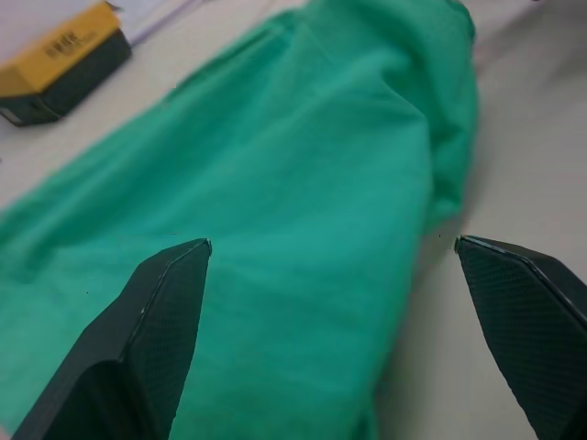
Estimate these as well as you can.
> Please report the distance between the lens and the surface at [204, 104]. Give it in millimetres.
Roughly 198 mm from the viewpoint.
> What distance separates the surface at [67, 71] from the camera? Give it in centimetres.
The depth is 50.9 cm.
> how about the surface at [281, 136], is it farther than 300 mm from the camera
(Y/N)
N
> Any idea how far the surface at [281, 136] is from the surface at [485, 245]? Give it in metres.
It's about 0.104 m.
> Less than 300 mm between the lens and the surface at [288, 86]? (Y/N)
Y
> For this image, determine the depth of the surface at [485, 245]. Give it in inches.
Roughly 3.5 in from the viewpoint.
